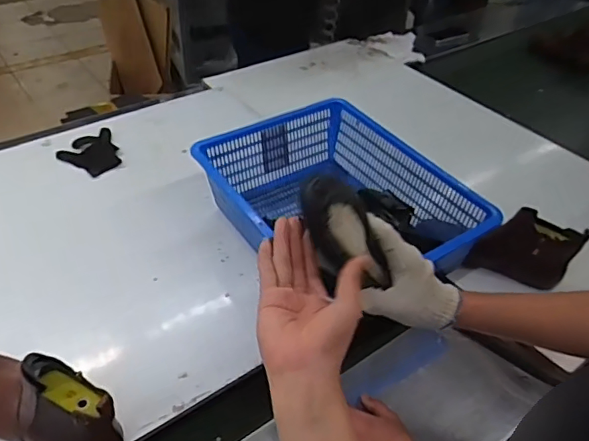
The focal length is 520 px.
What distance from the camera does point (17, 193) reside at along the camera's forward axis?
1.082m

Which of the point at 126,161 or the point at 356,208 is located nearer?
the point at 356,208

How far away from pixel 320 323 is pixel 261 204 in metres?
0.615

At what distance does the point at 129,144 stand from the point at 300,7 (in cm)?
80.0

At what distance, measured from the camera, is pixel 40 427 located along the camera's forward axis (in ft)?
2.157

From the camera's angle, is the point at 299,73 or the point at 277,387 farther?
the point at 299,73

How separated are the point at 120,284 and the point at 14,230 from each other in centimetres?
28.1

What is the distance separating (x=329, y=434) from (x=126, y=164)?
0.866 metres

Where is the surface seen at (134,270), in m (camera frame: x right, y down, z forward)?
(-0.288, 0.090, 0.928)

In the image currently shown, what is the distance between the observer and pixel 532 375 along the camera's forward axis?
87.2 cm

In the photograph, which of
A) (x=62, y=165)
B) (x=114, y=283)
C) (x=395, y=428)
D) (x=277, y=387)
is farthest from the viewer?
(x=62, y=165)

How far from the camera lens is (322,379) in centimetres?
44.6

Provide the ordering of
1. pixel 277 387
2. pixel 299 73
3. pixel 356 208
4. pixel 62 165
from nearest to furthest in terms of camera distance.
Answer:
1. pixel 277 387
2. pixel 356 208
3. pixel 62 165
4. pixel 299 73

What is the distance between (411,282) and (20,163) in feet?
3.067

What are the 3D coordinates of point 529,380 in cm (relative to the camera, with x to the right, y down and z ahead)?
(40.2, 27.4, 88.4)

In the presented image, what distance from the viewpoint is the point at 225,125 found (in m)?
1.284

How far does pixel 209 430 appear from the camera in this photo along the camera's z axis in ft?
2.570

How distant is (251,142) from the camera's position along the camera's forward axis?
1.020m

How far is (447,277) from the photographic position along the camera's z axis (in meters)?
1.010

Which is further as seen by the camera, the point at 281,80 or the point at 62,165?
the point at 281,80

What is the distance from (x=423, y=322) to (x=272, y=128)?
0.559 m

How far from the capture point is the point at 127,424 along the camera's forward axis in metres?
0.720

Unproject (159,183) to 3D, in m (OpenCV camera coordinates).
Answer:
(-0.283, -0.077, 1.085)
